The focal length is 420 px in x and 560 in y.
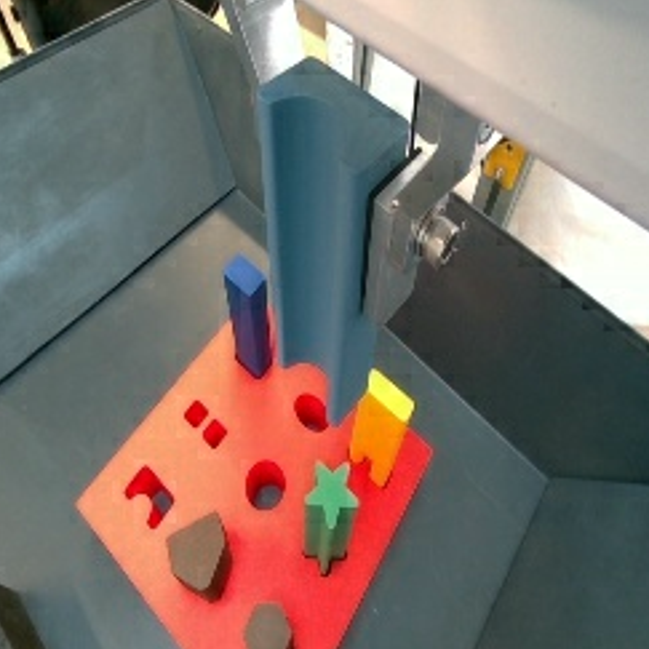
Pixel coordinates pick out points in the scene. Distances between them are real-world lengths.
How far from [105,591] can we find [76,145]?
0.38 m

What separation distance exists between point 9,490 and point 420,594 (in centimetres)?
40.9

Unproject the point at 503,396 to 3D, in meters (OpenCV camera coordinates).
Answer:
(0.188, 0.057, 0.439)

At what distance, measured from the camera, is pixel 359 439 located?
356 millimetres

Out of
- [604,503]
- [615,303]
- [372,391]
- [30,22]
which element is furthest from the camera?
[30,22]

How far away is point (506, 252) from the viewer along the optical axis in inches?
15.09

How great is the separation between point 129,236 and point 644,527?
58.5 cm

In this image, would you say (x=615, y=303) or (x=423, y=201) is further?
(x=615, y=303)

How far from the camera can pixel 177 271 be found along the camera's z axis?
53.7 cm

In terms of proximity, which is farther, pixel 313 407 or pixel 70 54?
pixel 70 54

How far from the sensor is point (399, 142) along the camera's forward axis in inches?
4.42

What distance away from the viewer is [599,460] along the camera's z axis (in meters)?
0.39

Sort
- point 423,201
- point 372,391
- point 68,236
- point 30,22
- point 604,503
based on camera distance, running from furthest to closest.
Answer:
point 30,22, point 68,236, point 604,503, point 372,391, point 423,201

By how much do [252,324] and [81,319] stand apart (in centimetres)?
26.9

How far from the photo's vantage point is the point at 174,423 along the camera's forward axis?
0.39m

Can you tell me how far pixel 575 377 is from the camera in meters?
0.38

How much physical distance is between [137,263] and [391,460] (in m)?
0.38

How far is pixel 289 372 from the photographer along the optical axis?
0.42 m

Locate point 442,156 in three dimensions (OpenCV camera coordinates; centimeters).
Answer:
(3.0, -3.2, 10.6)

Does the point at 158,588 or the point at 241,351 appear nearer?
the point at 158,588

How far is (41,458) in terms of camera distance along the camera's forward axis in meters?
0.42

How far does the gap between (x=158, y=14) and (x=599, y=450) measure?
0.63 m

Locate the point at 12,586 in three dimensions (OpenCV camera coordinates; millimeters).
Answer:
(-284, 179, 369)
